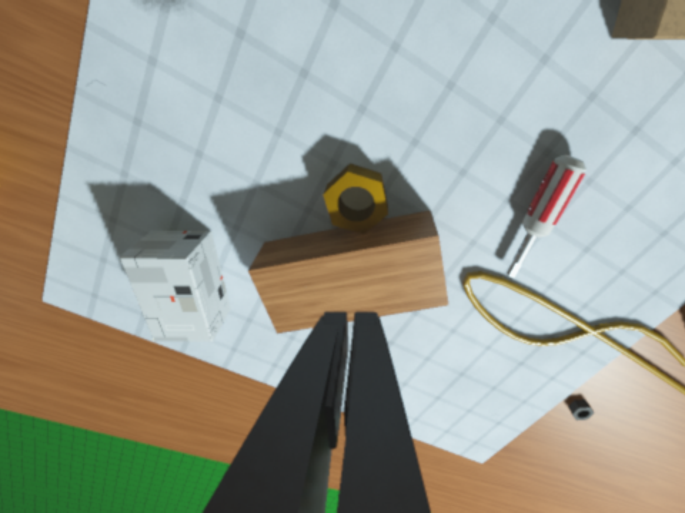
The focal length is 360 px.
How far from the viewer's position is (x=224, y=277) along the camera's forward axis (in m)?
0.251

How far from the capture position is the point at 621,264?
0.218 m

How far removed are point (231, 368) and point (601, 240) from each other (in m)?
0.279

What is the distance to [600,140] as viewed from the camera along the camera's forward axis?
0.182 meters

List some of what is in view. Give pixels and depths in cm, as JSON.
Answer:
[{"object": "box", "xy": [179, 284], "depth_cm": 21.5}, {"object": "screwdriver", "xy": [548, 204], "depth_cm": 18.6}, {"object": "nut", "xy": [351, 215], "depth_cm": 20.9}, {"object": "block", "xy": [351, 272], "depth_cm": 20.0}]

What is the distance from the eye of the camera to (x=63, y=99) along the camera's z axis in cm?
20.4

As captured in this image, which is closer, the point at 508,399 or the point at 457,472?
the point at 508,399

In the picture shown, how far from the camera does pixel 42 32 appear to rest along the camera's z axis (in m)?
0.189

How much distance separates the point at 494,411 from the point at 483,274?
0.147 m

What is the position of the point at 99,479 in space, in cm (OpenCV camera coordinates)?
(-99.3, 92.9, 163.6)

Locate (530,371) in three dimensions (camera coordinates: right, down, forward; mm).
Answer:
(150, 91, 272)

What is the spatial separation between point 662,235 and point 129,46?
314 millimetres

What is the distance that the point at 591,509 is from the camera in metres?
0.368

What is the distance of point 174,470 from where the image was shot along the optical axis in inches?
61.78

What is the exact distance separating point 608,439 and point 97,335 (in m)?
0.437

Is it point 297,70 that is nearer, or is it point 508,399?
point 297,70

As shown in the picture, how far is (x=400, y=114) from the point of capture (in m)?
0.188

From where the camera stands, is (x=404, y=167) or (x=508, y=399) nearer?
(x=404, y=167)
